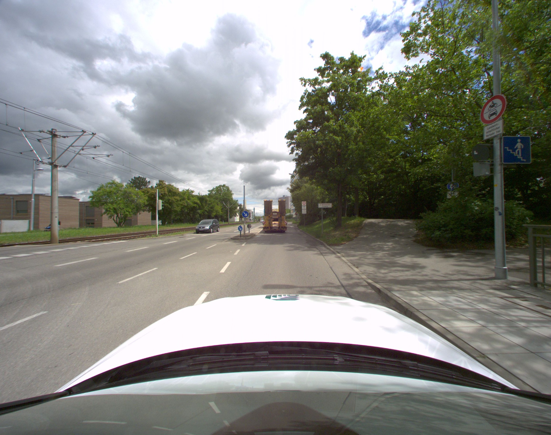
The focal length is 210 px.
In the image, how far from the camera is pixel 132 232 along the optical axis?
25.6 meters

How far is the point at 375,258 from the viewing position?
737 cm

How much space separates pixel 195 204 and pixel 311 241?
41.1m

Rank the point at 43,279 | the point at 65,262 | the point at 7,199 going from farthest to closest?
the point at 7,199 → the point at 65,262 → the point at 43,279

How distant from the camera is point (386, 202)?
26.8 metres

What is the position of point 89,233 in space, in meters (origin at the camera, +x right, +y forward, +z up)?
(-19.17, 20.78, -1.74)

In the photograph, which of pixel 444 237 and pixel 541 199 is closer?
pixel 444 237

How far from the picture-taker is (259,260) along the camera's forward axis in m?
7.42

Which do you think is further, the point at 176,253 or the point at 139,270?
the point at 176,253

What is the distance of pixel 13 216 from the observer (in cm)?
3201

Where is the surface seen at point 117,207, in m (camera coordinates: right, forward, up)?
(-22.52, 28.74, 1.25)

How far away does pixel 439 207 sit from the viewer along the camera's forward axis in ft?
33.2

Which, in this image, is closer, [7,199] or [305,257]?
[305,257]

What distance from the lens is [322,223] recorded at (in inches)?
1000

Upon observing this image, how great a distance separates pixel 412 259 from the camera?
22.7 feet

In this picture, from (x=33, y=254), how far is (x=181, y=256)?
672 centimetres

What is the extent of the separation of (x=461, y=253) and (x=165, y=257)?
36.5 feet

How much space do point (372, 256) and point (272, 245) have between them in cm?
559

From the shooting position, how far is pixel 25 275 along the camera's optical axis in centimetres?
588

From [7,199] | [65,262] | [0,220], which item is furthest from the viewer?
[7,199]

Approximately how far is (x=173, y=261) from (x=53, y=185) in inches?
502

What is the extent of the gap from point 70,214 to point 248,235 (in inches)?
1603

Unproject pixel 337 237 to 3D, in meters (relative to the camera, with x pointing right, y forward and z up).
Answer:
(3.64, 12.88, -1.31)
